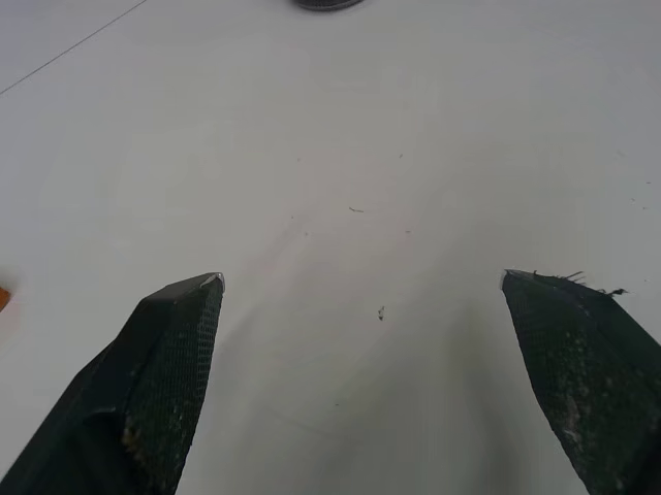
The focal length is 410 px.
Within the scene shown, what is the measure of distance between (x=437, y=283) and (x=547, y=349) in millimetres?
68

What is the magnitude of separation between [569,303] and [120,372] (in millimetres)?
77

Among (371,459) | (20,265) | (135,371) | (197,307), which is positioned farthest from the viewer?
(20,265)

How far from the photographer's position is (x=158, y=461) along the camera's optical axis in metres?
0.065

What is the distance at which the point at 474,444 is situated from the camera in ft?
0.381

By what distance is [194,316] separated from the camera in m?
0.082

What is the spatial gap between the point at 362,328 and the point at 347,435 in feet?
0.118

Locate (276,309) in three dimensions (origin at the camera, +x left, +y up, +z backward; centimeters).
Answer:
(2.0, -2.3, -15.5)

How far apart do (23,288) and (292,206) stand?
0.410 feet

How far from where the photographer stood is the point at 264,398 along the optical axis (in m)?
0.136

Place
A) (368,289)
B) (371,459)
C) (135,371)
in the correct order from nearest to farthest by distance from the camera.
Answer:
(135,371) < (371,459) < (368,289)

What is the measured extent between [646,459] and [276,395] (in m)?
0.102

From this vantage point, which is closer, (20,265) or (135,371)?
(135,371)

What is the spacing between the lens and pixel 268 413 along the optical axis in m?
0.133

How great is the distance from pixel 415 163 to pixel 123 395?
5.91 inches

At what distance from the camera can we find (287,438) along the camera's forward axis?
12.8cm

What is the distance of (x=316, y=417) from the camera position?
132 millimetres

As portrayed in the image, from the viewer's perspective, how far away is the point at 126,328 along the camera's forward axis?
6.9 centimetres

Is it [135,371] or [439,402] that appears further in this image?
[439,402]

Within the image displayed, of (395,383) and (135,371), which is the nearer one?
(135,371)

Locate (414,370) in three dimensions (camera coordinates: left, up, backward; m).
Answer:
(-0.028, -0.040, -0.135)

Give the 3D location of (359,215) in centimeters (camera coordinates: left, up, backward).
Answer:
(-1.2, 1.5, -17.1)

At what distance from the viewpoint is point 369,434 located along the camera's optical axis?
12.8 cm
